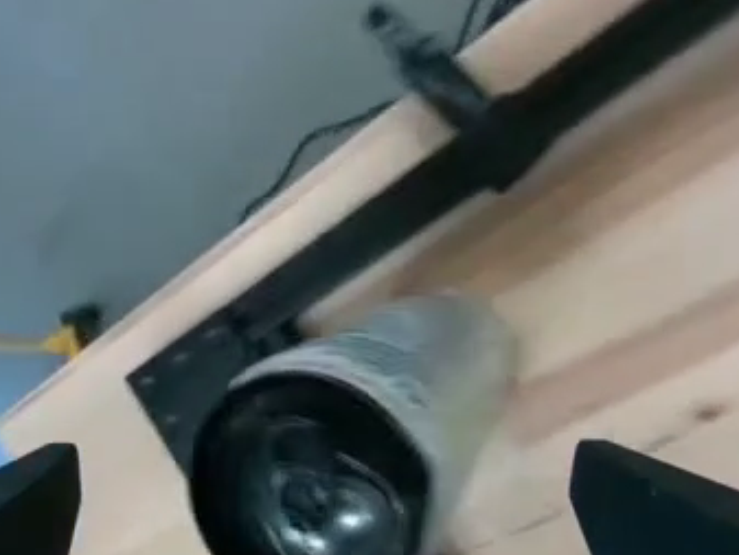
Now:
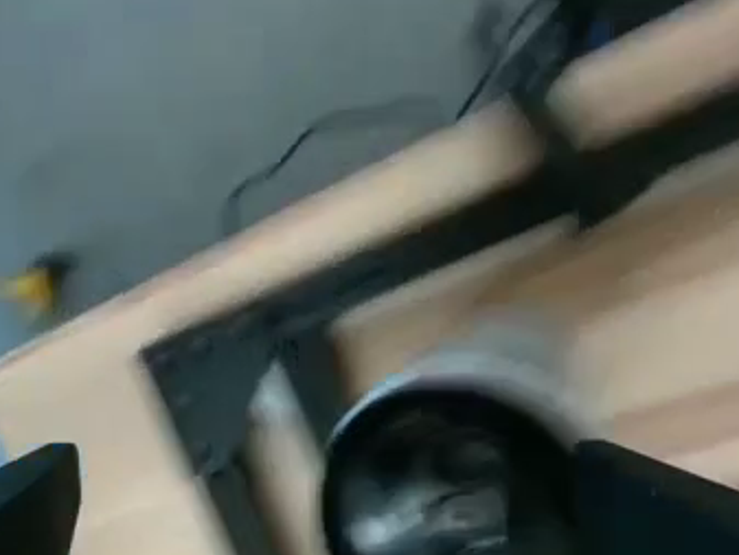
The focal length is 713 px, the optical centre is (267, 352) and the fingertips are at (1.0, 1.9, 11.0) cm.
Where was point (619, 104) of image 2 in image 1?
[521, 65]
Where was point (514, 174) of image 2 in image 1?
[431, 150]
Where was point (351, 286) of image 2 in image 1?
[308, 281]
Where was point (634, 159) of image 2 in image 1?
[537, 117]
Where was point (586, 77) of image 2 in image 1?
[482, 46]
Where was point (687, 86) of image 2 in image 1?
[580, 36]
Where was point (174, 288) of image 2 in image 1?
[157, 311]
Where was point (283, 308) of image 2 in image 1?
[249, 312]
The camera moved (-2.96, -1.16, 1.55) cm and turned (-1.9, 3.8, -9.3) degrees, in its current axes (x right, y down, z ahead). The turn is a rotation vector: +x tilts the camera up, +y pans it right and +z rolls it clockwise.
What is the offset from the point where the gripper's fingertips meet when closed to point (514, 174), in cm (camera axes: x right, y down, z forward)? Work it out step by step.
Same point in image 1: (431, 150)
Lens distortion: small
Without the rotation = (431, 150) rotated by (1.9, -3.8, 9.3) degrees = (415, 153)
Shift in x = 415 - 514 = -99 px
Pixels from centre = 415 - 267 = 148 px
Depth = (focal length × move right - pixels from centre × move ahead) / shift = (713 × (-2.96) - 148 × 1.55) / (-99) = (-2110.48 - 229.4) / (-99) = -2339.88 / (-99) = 23.6 cm
Right of the camera = (x - centre x) × depth / focal length = (514 - 267) × 23.6 / 713 = 8.2 cm
Down from the camera = (y - centre y) × depth / focal length = (174 - 352) × 23.6 / 713 = -5.9 cm
Offset = (right, down, depth) - fingertips = (8.2, -5.9, 23.6) - (1.0, 1.9, 11.0) = (7.2, -7.8, 12.6) cm
Between the fingers? no
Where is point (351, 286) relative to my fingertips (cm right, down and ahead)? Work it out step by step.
Same point in image 1: (308, 281)
Lens distortion: small
Without the rotation = (308, 281) rotated by (1.9, -3.8, 9.3) degrees = (274, 261)
Shift in x = 274 - 351 = -77 px
Pixels from centre = 274 - 267 = 7 px
Depth = (focal length × move right - pixels from centre × move ahead) / shift = (713 × (-2.96) - 7 × 1.55) / (-77) = (-2110.48 - 10.85) / (-77) = -2121.33 / (-77) = 27.5 cm
Right of the camera = (x - centre x) × depth / focal length = (351 - 267) × 27.5 / 713 = 3.2 cm
Down from the camera = (y - centre y) × depth / focal length = (286 - 352) × 27.5 / 713 = -2.5 cm
Offset = (right, down, depth) - fingertips = (3.2, -2.5, 27.5) - (1.0, 1.9, 11.0) = (2.2, -4.4, 16.5) cm
Between the fingers? no
